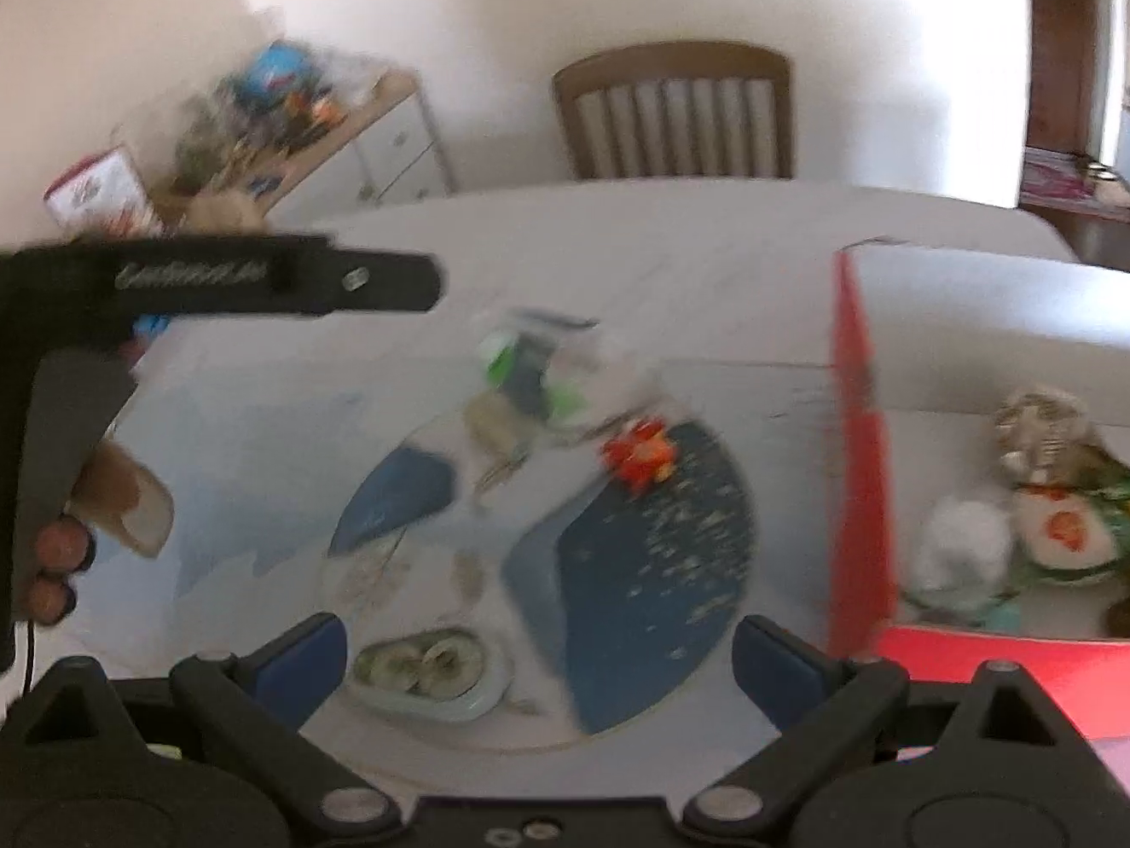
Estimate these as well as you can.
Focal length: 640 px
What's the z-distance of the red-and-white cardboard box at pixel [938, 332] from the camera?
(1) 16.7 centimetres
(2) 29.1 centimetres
(2)

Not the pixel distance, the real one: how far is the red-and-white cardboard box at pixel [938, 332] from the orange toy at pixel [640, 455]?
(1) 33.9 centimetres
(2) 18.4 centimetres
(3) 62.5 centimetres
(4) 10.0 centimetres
(2)

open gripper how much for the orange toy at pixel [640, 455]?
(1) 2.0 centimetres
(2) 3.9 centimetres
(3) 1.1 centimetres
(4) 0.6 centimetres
(2)

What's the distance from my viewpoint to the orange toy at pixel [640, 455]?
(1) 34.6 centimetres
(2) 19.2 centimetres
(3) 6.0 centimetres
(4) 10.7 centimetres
(1)

